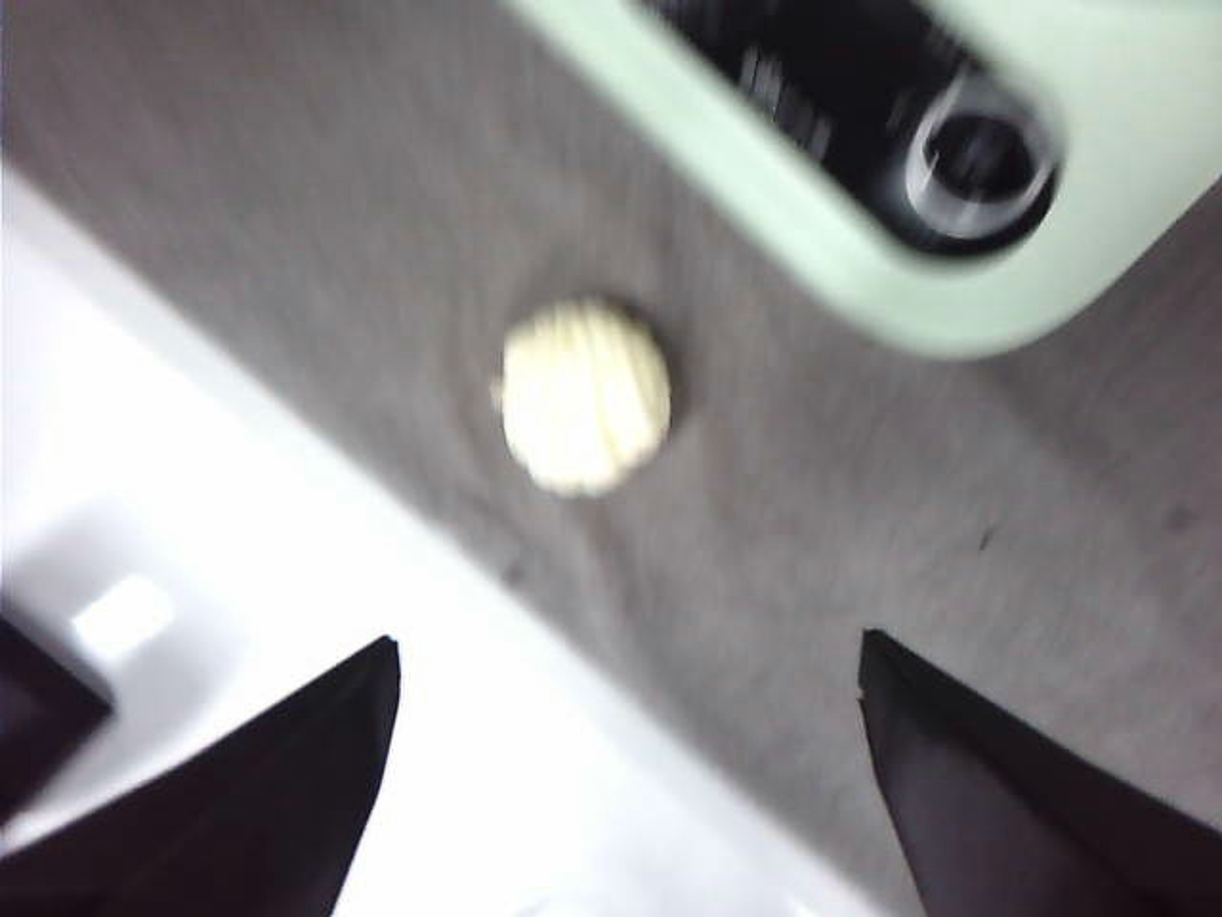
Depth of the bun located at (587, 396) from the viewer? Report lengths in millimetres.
Somewhere near 257mm.
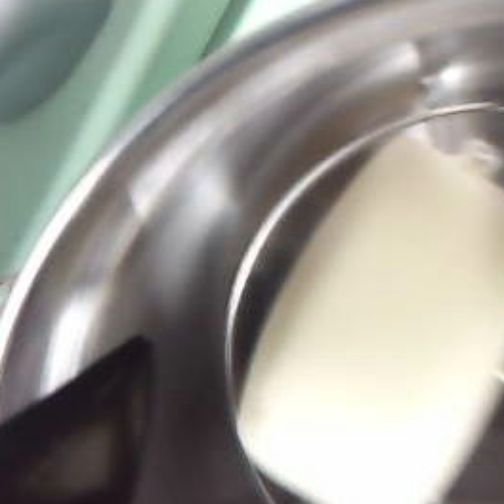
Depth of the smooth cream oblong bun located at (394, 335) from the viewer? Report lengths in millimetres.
Somewhere near 130mm.
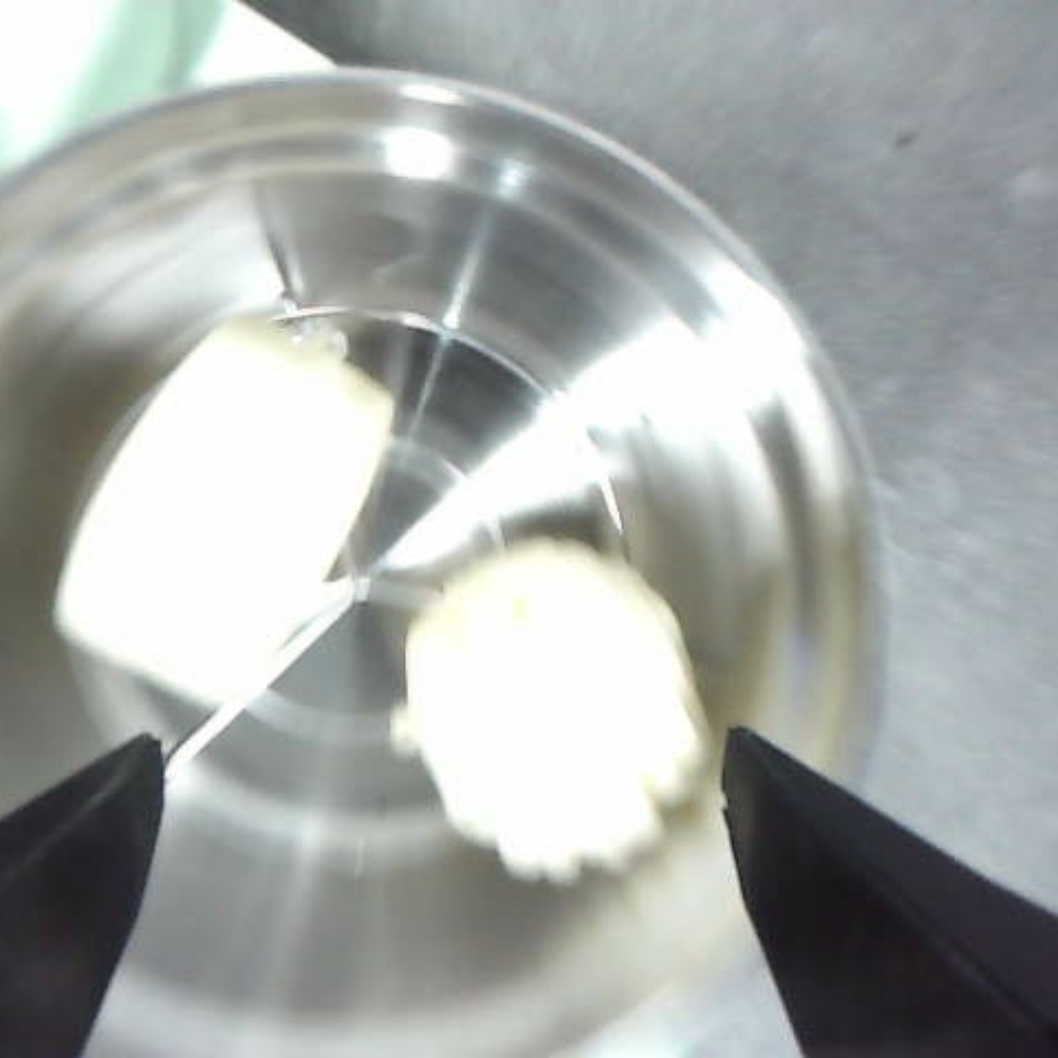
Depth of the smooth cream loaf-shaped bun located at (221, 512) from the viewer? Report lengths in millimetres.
Somewhere near 153mm.
